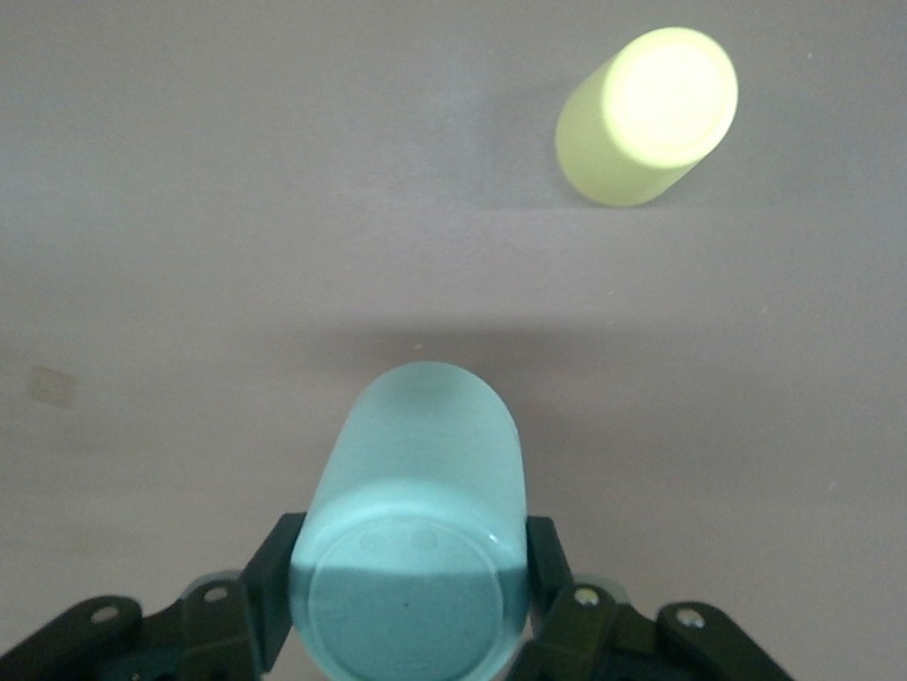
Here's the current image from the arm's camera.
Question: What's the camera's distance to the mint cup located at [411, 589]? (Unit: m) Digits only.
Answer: 0.118

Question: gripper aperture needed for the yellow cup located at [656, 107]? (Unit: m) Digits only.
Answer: 0.057

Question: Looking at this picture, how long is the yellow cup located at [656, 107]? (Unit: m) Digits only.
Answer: 0.096

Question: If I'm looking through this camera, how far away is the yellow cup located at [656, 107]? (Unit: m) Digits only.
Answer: 0.227

